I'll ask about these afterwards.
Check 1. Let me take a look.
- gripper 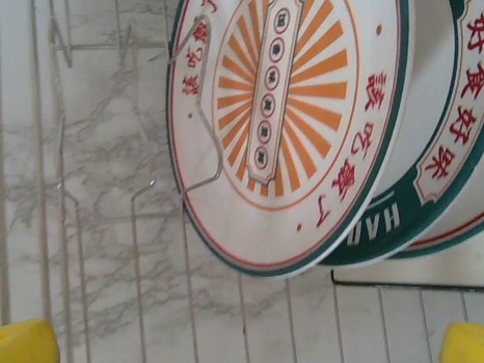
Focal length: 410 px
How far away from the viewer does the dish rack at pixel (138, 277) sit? 26.2 centimeters
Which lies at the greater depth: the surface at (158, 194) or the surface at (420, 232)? the surface at (158, 194)
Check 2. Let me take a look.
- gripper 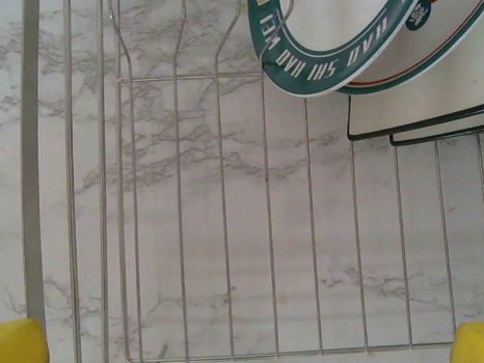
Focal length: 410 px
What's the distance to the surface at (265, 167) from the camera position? 30.4 centimeters
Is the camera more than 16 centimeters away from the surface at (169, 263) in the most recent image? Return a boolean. true
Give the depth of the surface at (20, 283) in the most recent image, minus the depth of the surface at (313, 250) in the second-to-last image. 14.8 centimeters
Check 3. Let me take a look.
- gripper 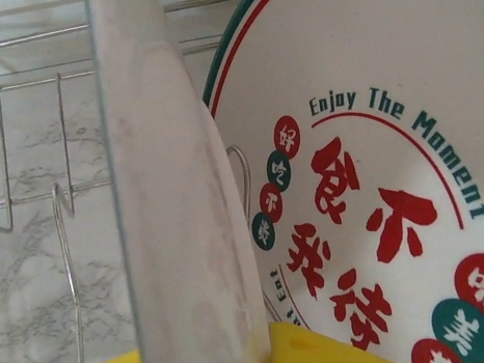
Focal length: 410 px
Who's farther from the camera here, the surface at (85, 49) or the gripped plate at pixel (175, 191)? the surface at (85, 49)
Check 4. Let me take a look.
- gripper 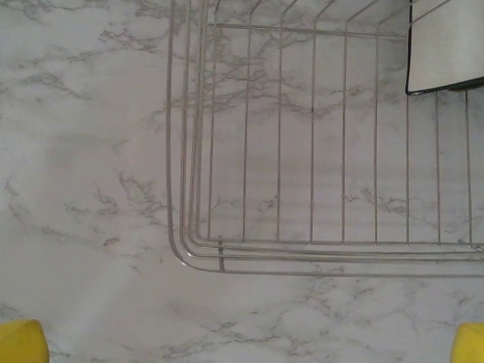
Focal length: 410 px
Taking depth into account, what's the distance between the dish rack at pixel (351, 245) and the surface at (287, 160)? 10.2 centimeters
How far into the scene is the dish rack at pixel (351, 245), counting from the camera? 38.7 centimeters
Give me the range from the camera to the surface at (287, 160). 39.0 centimeters
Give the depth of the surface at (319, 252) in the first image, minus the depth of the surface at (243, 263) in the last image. -23.0 centimeters
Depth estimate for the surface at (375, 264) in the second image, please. 29.8 centimeters
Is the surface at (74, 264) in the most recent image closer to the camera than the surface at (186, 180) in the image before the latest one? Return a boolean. false
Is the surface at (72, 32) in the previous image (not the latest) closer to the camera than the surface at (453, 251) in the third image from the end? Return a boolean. true
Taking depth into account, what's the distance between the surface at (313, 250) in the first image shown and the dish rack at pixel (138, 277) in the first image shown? 14.7 centimeters
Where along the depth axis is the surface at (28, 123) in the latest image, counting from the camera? 37.6 centimeters
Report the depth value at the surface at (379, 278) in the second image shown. 29.7 centimeters
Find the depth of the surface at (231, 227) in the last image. 38.1 centimeters
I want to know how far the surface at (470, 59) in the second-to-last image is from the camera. 8.7 centimeters
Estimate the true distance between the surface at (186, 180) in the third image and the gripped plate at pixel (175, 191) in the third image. 0.5 centimeters
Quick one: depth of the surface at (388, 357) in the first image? 28.2 centimeters
